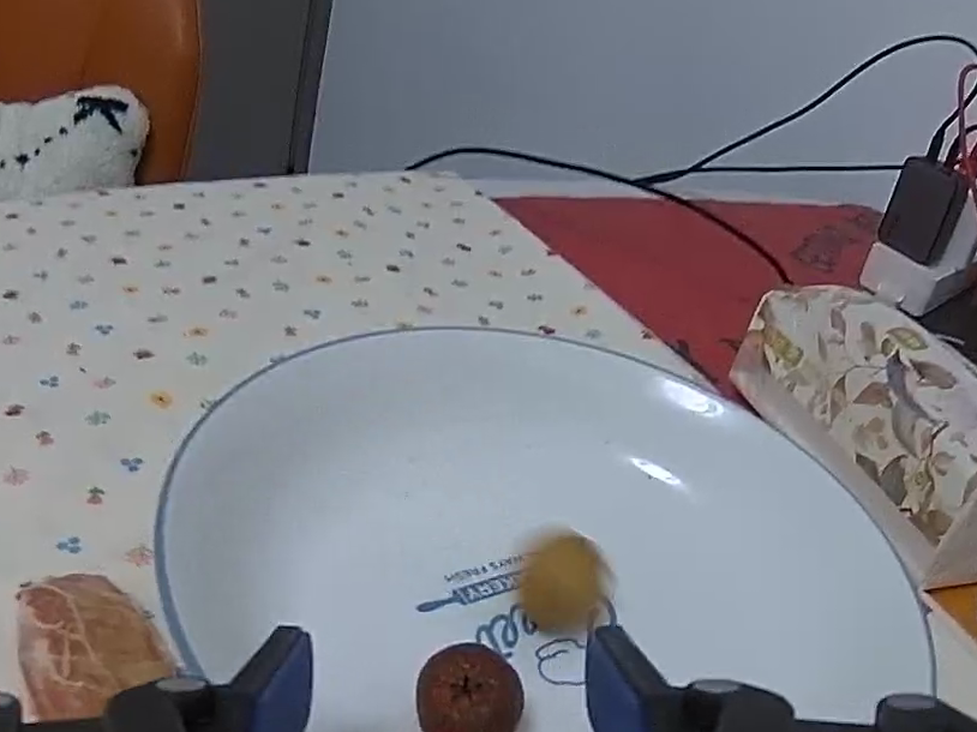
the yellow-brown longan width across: 23mm
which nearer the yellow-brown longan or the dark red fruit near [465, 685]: the dark red fruit
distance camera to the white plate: 262mm
